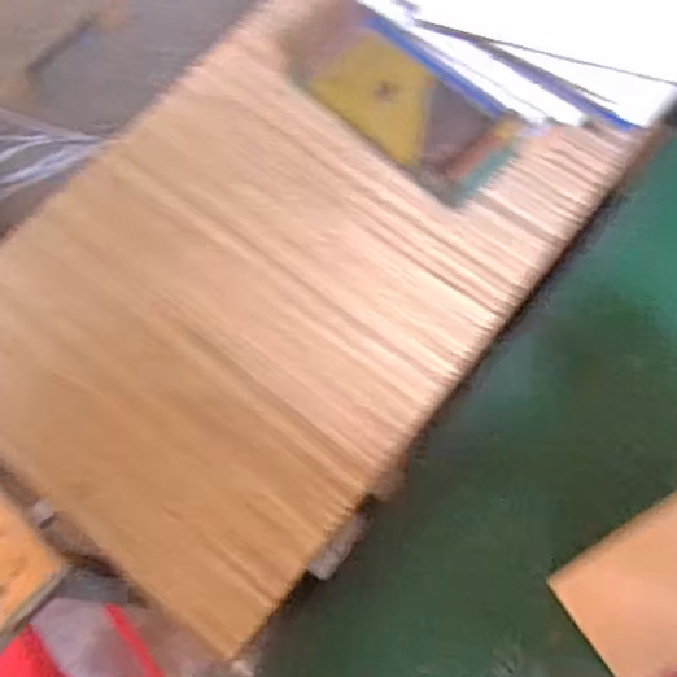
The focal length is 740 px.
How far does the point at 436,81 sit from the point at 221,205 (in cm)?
24.6

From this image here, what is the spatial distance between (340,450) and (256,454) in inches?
2.78

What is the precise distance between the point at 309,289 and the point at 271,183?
12.3 centimetres

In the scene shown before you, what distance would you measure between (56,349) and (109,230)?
0.123 meters

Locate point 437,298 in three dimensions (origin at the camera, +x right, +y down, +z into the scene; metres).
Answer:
(0.090, -0.037, 0.672)

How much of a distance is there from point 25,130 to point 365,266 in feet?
4.430

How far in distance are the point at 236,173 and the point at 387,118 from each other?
0.530ft

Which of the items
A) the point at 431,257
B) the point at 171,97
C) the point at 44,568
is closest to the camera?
the point at 44,568

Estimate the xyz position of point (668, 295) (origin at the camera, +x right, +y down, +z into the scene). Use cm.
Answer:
(33.0, -4.4, 74.3)

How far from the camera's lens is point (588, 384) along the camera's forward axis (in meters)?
0.707

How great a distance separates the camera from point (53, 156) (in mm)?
1781

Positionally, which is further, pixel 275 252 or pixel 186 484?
pixel 275 252

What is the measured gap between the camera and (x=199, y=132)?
2.445 feet

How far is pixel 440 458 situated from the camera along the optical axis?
0.714 metres

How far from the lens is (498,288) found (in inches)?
26.56

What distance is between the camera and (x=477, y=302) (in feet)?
2.196

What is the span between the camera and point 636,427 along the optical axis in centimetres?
69.7

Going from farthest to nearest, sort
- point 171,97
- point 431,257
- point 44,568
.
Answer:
point 171,97 > point 431,257 > point 44,568

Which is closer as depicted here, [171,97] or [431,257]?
[431,257]

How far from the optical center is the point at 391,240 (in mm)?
693

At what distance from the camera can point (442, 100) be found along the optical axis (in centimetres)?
71.9

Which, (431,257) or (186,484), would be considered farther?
(431,257)

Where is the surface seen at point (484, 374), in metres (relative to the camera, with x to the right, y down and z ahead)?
(0.143, 0.034, 0.727)
